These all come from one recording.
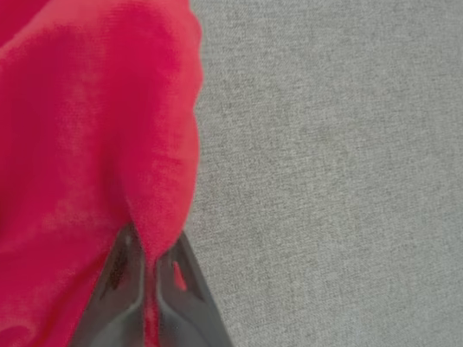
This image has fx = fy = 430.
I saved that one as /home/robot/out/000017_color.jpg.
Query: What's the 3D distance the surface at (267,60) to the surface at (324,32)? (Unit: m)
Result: about 0.035m
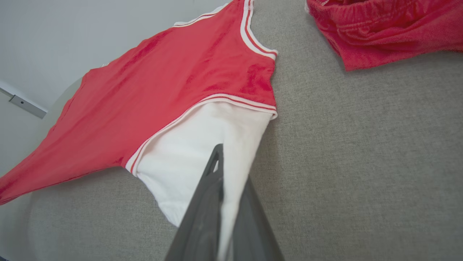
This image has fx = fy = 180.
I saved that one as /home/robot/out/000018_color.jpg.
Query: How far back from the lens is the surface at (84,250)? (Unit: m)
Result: about 0.185m
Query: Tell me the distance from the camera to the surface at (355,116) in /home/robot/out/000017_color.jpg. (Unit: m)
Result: about 0.213m
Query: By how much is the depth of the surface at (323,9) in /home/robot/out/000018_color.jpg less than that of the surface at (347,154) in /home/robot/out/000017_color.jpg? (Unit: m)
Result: 0.056m
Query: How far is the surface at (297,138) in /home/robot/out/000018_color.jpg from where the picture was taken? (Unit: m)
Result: about 0.142m
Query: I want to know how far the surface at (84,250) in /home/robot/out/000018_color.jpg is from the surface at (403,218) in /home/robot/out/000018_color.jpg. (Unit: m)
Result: about 0.286m
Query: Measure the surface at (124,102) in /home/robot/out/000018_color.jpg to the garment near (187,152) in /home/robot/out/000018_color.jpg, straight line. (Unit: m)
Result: about 0.176m
